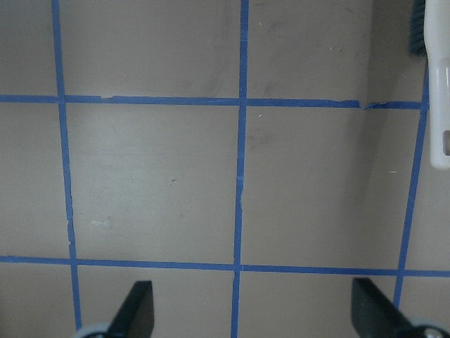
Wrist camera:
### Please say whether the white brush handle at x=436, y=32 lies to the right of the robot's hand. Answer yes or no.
Yes.

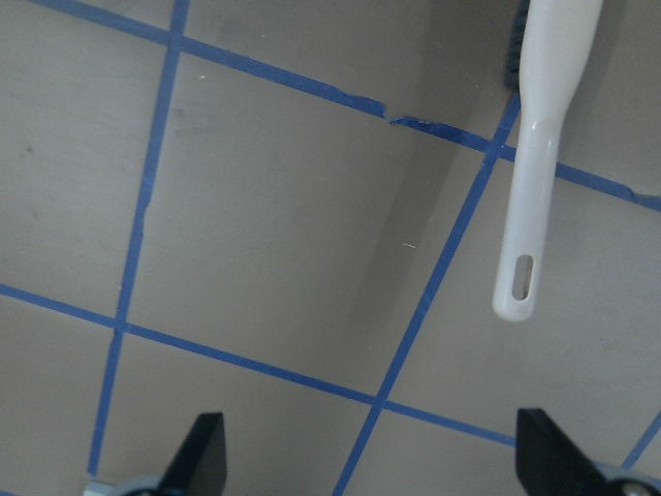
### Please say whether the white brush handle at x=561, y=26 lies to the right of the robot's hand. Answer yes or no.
Yes.

